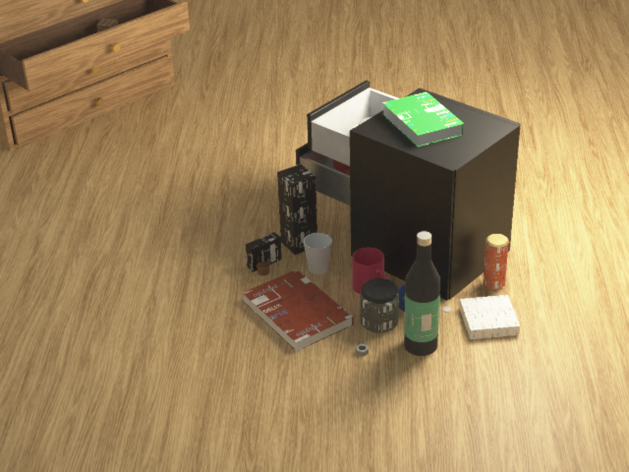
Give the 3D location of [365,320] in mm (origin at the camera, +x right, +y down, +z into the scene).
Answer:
(116, 193, 2668)

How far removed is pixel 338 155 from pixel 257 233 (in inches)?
13.42

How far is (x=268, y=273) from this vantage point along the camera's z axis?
287.5 centimetres

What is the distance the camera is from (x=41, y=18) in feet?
10.77

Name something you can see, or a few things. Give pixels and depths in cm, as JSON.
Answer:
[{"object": "box", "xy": [297, 206], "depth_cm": 286.5}, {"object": "jar", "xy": [379, 305], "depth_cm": 262.8}]

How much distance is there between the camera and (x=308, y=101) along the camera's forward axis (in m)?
3.62

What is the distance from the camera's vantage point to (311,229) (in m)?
2.93

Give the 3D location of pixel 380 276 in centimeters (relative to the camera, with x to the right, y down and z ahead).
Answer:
(15.8, 9.7, 277.7)

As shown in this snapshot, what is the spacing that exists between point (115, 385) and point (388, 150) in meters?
0.81

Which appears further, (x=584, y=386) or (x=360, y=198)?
(x=360, y=198)

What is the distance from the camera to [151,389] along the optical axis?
253.7 centimetres

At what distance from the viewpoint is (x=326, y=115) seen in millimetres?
2864

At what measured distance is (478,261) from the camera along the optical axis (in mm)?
2812

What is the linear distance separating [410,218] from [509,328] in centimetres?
34.3

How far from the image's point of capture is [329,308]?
2.72 meters

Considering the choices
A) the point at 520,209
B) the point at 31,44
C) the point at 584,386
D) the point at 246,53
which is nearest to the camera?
the point at 584,386

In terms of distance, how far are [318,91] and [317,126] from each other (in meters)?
0.86
